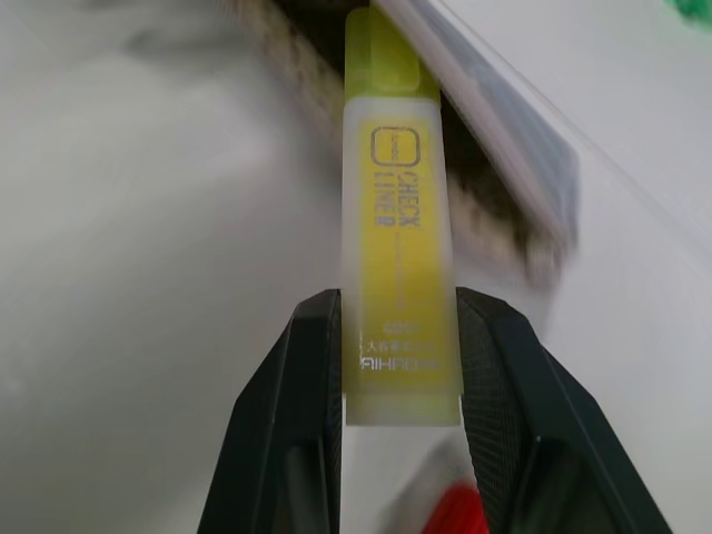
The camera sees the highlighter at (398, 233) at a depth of 9.6 centimetres.
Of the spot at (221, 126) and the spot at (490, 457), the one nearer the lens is the spot at (490, 457).
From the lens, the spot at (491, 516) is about 7.2 centimetres away.
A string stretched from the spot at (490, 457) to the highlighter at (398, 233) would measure 4.8 centimetres.
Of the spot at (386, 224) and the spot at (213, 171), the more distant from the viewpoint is the spot at (213, 171).
